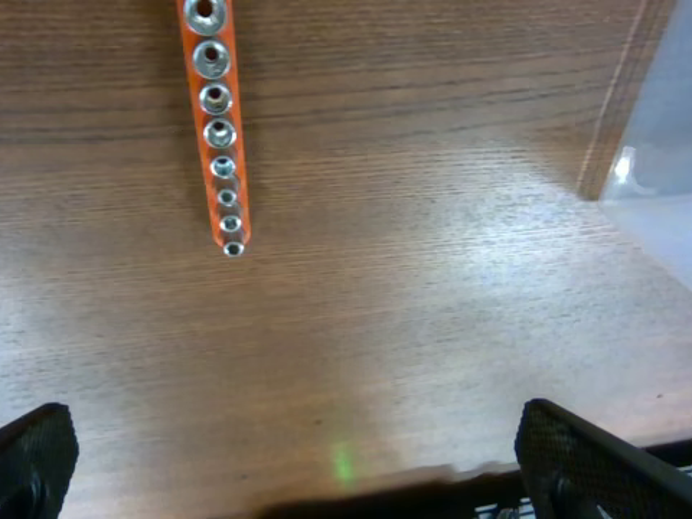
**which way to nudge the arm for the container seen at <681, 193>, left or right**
That's right.

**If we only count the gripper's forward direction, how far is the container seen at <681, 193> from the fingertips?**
The container seen at <681, 193>: 17.5 centimetres.

